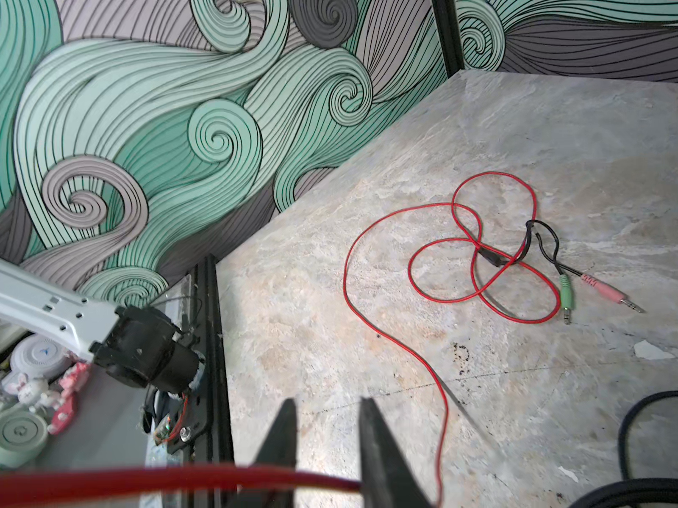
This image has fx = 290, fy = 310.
**Question:** How far back is the spot at 178,365 relative to the spot at 332,373, as seen by the camera?
**Answer:** 5.6 centimetres.

**Question:** How far back is the spot at 173,361 relative to the spot at 546,339, as seen by the camera?
**Answer:** 13.2 centimetres.

**Question:** Which is further off, the spot at 329,313 or the spot at 112,237?
**Answer:** The spot at 112,237.

**Question:** How far apart, point to point, are the spot at 173,361 and the spot at 329,313?
**Answer:** 23.7 centimetres.

